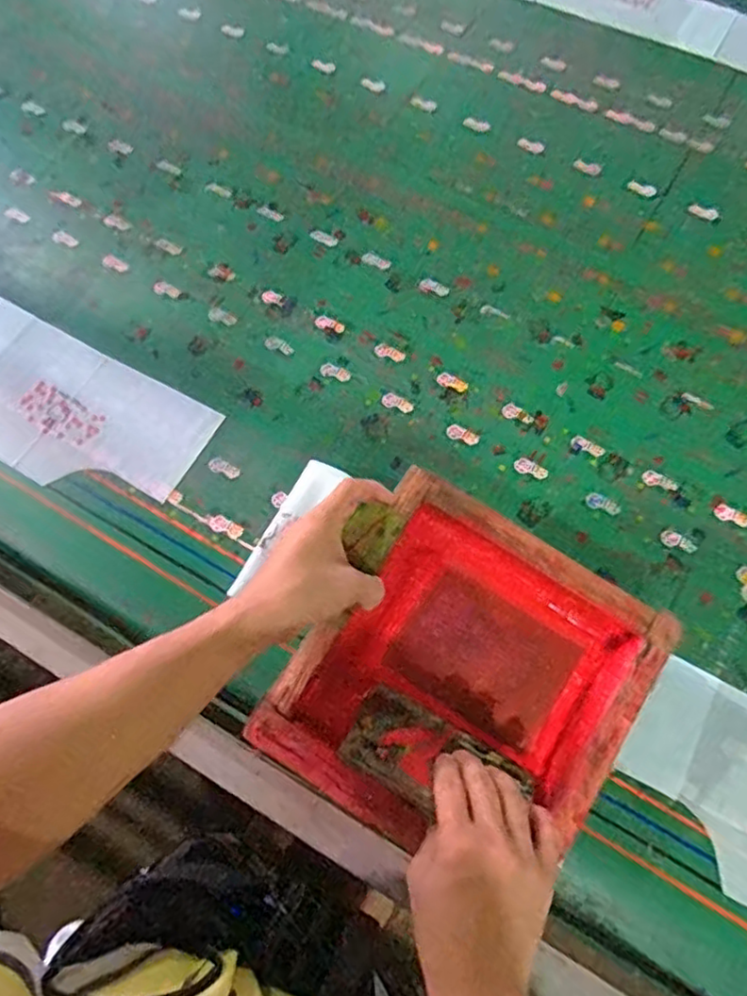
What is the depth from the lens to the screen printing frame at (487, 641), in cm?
54.4
